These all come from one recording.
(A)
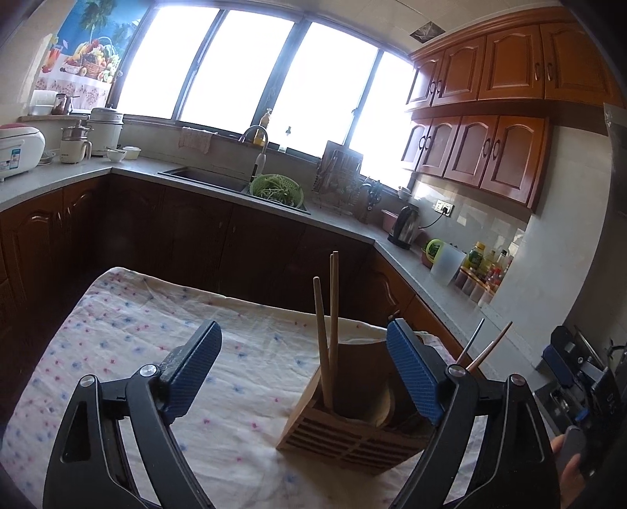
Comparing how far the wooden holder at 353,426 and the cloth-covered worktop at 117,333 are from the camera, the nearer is the wooden holder.
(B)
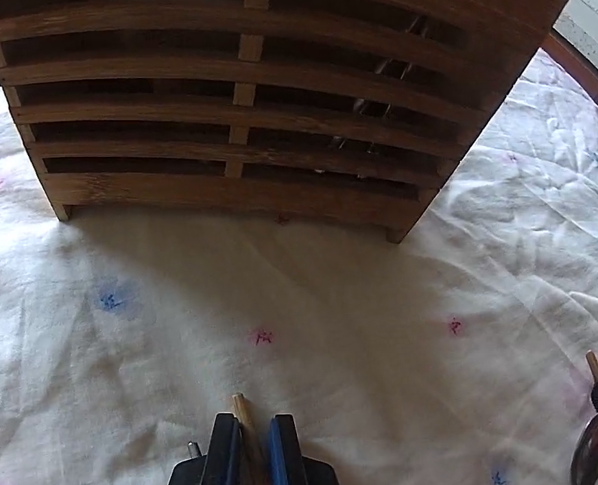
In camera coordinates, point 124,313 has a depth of 13.0 cm.
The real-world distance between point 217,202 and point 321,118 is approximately 5.2 cm.
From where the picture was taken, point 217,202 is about 15.1 cm away.
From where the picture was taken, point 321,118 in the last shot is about 12.2 cm away.
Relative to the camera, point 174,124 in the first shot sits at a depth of 143.9 cm.
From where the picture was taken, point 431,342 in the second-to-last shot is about 52.1 cm away.
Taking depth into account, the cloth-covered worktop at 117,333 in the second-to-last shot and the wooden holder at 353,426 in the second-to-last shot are 34.1 cm apart.
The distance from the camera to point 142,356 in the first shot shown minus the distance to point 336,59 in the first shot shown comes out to -114.6 cm.
